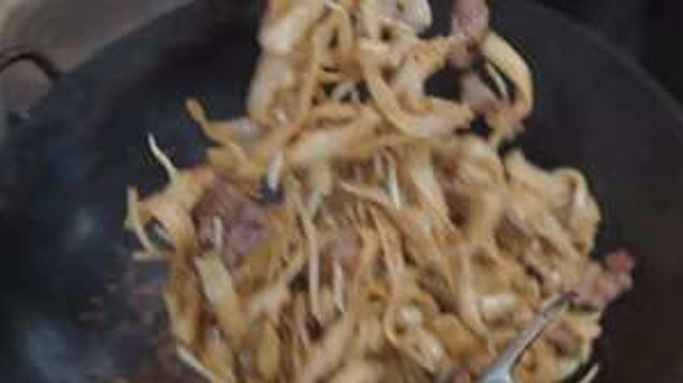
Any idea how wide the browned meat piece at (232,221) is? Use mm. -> 39 millimeters
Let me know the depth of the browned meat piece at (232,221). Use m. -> 1.203 meters
